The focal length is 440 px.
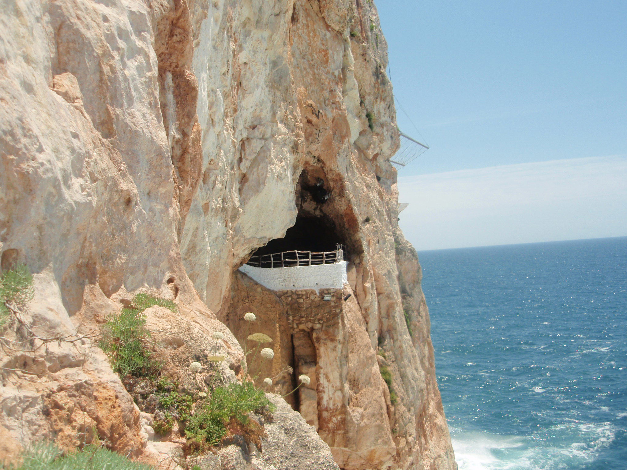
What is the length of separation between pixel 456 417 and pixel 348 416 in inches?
664

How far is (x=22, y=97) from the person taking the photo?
4.37 m

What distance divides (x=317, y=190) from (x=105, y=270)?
46.3 feet

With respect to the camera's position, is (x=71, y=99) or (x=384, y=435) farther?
(x=384, y=435)

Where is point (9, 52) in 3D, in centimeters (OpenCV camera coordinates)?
(-299, -180, 432)

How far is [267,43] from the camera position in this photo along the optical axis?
531 inches

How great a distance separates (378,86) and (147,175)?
17.5 metres

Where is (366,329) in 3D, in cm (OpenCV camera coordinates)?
(211, 380, 1770)

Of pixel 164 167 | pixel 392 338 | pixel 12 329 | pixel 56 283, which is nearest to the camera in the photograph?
pixel 12 329

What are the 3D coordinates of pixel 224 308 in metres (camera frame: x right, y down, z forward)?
(-2.79, 2.32, 13.80)

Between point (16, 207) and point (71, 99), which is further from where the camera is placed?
point (71, 99)

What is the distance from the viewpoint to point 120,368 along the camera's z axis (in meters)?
5.12

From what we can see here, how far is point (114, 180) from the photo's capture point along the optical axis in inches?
236

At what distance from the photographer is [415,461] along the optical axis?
60.3 ft

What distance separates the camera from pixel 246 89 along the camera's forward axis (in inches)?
506

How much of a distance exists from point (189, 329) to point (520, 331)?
47405 millimetres

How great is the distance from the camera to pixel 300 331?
602 inches

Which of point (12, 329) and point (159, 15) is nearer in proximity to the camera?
point (12, 329)

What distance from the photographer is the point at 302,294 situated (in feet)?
50.6

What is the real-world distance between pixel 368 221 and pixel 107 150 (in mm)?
15390

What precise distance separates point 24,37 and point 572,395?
35.0 m

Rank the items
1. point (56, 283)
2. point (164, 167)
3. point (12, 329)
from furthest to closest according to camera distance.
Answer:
point (164, 167) → point (56, 283) → point (12, 329)

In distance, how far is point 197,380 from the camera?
551 cm
